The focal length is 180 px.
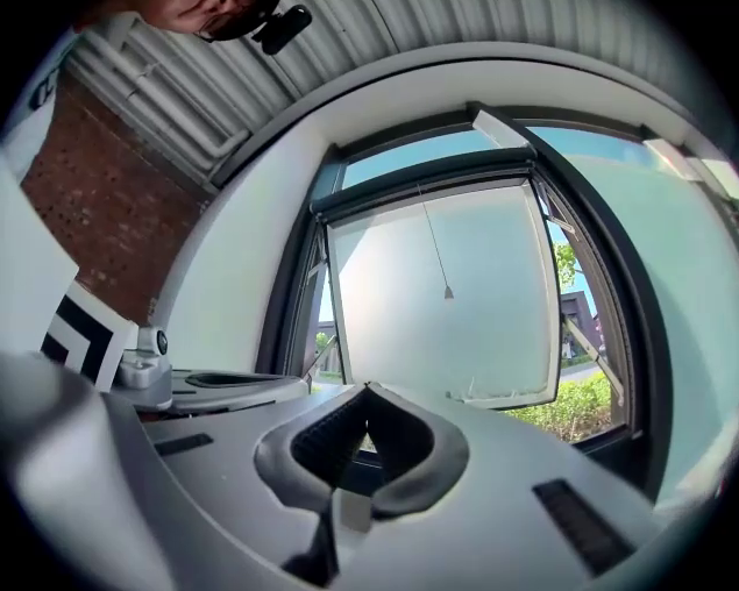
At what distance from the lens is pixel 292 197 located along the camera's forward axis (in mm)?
623

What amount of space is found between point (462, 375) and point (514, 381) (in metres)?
0.191

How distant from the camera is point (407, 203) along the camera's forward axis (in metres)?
0.595

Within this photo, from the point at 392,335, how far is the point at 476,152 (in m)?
0.686

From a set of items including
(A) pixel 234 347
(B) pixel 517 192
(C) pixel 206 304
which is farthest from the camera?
(B) pixel 517 192

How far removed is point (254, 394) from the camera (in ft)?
0.279

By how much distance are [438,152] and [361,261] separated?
67.9 centimetres

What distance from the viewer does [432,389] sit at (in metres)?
0.570

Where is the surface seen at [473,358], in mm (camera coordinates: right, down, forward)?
(350, 214, 526)

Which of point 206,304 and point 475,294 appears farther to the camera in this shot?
point 475,294

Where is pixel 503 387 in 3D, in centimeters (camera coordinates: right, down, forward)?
(46.1, 31.8, 48.0)

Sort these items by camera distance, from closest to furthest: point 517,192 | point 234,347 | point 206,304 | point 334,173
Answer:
point 206,304 < point 234,347 < point 517,192 < point 334,173

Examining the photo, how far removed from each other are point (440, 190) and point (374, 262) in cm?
35.2

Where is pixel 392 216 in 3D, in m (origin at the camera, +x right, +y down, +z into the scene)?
(0.089, -0.299, 0.635)

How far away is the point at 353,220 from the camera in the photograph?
679 millimetres

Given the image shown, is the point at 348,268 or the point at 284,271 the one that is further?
the point at 348,268

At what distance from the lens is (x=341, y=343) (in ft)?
2.186

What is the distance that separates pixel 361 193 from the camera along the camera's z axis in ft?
1.884

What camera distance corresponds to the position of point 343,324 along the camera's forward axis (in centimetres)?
69.5

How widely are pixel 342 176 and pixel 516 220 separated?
0.914 m

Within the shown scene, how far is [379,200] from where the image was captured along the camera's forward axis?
587mm

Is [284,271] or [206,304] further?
[284,271]

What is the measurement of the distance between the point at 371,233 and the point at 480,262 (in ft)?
1.331
